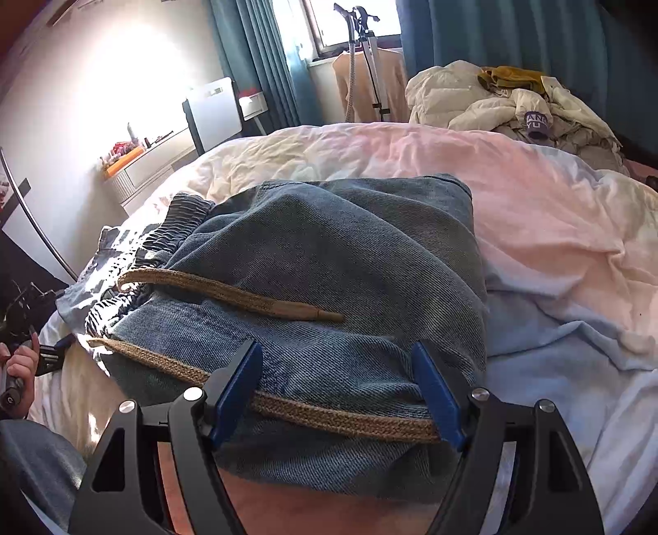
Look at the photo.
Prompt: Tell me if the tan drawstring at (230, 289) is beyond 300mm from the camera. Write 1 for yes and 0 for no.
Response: 0

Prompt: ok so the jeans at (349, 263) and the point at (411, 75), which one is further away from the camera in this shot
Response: the point at (411, 75)

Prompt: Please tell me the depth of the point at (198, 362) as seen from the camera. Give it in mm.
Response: around 106mm

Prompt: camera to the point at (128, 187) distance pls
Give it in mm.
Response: around 845mm

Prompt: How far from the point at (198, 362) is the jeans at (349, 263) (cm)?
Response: around 9.5cm

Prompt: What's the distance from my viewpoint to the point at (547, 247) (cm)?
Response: around 18.1cm

